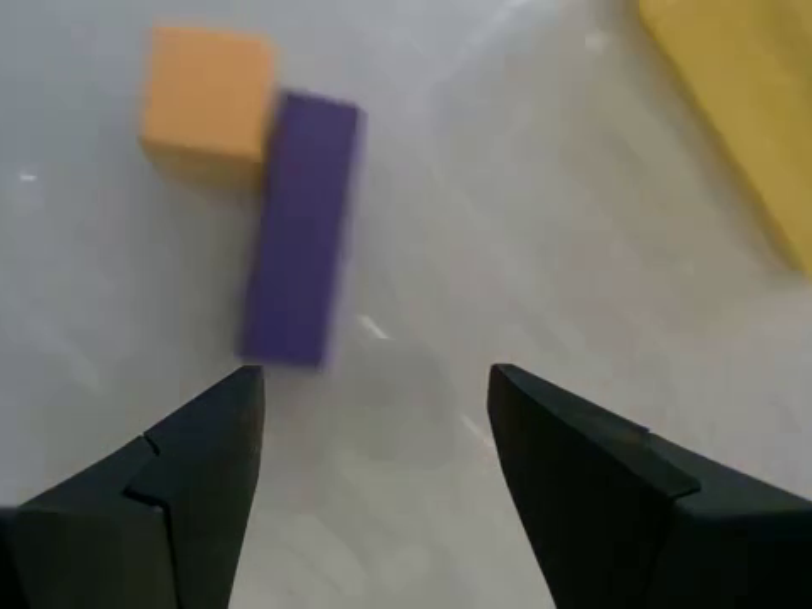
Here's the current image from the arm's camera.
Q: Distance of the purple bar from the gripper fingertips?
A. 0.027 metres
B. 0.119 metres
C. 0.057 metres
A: C
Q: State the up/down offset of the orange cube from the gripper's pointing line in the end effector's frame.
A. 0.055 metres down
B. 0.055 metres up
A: B
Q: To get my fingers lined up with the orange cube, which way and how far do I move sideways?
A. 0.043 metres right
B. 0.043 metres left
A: B
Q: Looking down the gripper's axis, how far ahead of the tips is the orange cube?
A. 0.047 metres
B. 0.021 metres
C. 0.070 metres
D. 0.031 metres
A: A
